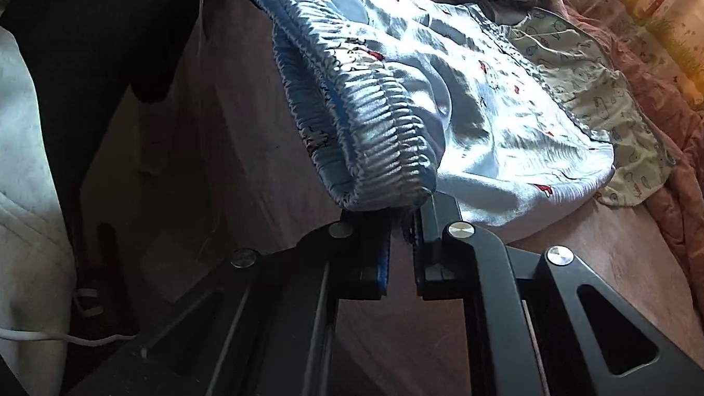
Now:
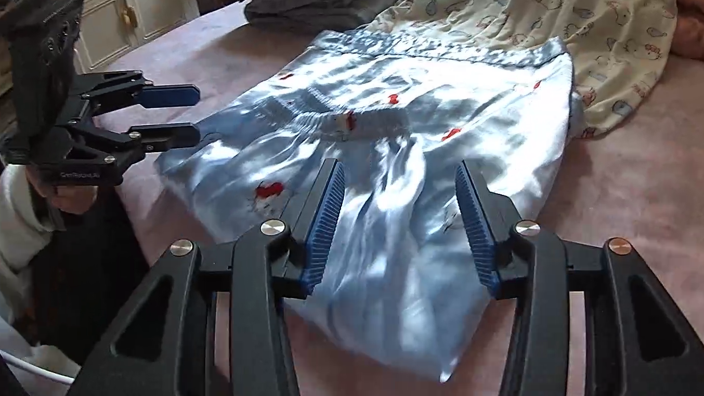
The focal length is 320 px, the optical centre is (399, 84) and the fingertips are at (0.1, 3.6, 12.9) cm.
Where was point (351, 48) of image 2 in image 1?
[490, 33]
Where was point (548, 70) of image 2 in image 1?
[599, 146]
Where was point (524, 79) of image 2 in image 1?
[584, 140]
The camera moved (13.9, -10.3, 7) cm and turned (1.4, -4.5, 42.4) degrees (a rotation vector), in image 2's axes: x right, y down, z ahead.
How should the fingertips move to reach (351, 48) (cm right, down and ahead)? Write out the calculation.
Match in image 1: (490, 33)
Lens distortion: small
Corrected for the turn = (490, 33) rotated by (-1.4, 4.5, -42.4) degrees = (458, -18)
Parallax in x = 458 − 351 = 107 px
Pixels from centre = 458 − 399 = 59 px
Depth = (focal length × move right − pixels from centre × move ahead) / parallax = (320 × 13.9 − 59 × 7) / 107 = (4448 − 413) / 107 = 4035 / 107 = 37.7 cm
Right of the camera = (x − centre x) × depth / focal length = (351 − 399) × 37.7 / 320 = -5.7 cm
Down from the camera = (y − centre y) × depth / focal length = (48 − 84) × 37.7 / 320 = -4.2 cm
Offset = (right, down, depth) − fingertips = (-5.7, -4.2, 37.7) − (0.1, 3.6, 12.9) = (-5.8, -7.8, 24.8) cm
Between the fingers? no
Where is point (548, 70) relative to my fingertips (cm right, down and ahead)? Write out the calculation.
Match in image 1: (599, 146)
Lens distortion: too large to triangulate
Estimated depth ≈ 24.9 cm
Right of the camera ≈ 12.6 cm
Down from the camera ≈ -1.2 cm
Offset = (right, down, depth) − fingertips = (12.6, -1.2, 24.9) − (0.1, 3.6, 12.9) = (12.5, -4.8, 12.0) cm
Between the fingers? no
